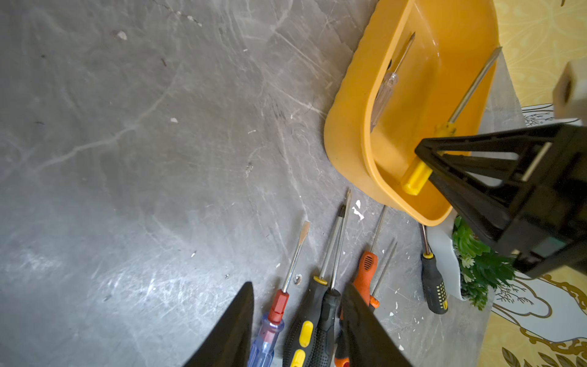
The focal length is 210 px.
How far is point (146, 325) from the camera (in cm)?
14.0
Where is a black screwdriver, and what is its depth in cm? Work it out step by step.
Position in the image: (433, 283)
Edges: (421, 232), (439, 314)
Apparent size = √((439 - 421)² + (314 - 232)²) = 84 px
True size ≈ 12.3 cm
Distance = focal length · true size / apparent size = 210 · 12.3 / 84 = 30.8 cm
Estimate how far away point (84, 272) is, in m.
0.12
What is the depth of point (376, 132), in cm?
24.3
